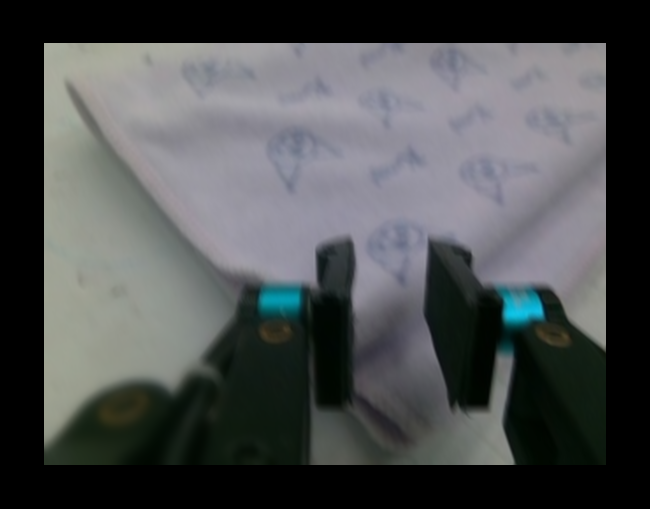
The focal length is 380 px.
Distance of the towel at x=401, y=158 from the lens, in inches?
Around 6.6 in.

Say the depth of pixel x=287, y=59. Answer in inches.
The camera is 7.5 in from pixel x=287, y=59.

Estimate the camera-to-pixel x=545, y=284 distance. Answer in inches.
I'd estimate 5.3 in.

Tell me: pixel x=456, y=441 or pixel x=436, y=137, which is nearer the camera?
The nearer one is pixel x=456, y=441.

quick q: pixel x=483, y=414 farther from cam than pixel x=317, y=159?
Nope

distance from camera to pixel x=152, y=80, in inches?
6.8 in or so.

